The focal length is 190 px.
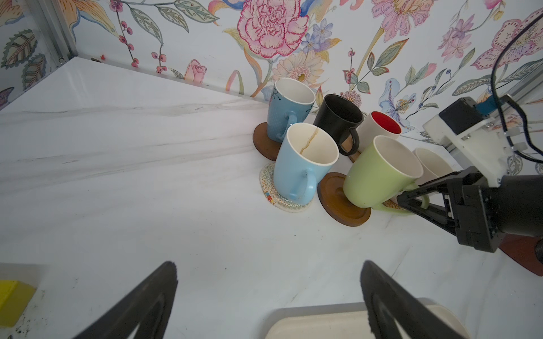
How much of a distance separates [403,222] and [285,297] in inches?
11.78

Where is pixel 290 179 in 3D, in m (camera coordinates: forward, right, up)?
(0.282, 0.032, -0.020)

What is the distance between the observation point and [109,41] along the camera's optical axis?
0.43 meters

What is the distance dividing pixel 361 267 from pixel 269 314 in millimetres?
163

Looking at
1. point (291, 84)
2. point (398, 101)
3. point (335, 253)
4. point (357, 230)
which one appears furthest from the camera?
point (398, 101)

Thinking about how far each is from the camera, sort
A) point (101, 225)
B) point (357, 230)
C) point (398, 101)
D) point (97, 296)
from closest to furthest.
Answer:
1. point (97, 296)
2. point (101, 225)
3. point (357, 230)
4. point (398, 101)

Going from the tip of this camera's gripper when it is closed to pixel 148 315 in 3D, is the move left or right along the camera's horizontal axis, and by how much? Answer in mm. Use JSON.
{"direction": "left", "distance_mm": 49}

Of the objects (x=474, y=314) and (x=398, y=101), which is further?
(x=398, y=101)

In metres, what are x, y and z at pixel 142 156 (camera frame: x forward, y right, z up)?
(0.307, -0.204, 0.013)

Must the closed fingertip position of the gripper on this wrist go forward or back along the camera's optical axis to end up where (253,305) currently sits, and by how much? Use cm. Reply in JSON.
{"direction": "forward", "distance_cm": 13.3}

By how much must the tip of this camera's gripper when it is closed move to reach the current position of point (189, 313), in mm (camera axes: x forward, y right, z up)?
(112, -87, -101)

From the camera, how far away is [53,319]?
0.18 m

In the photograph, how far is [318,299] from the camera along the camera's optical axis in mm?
254

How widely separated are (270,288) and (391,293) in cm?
20.5

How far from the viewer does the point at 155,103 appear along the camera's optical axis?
38.8 centimetres

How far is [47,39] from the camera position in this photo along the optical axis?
0.40m

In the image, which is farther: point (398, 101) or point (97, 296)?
point (398, 101)

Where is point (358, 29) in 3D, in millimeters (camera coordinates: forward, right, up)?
(459, 215, 307)

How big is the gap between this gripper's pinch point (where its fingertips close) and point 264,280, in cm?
17.8

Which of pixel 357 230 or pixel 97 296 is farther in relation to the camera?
pixel 357 230

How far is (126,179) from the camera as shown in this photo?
276mm

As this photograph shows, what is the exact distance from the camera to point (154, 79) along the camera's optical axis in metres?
0.44

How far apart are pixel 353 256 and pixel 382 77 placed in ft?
1.59

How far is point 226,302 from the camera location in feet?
0.73

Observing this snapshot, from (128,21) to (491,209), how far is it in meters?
0.66

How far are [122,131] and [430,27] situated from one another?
712 millimetres

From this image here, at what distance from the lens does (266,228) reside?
0.963 ft
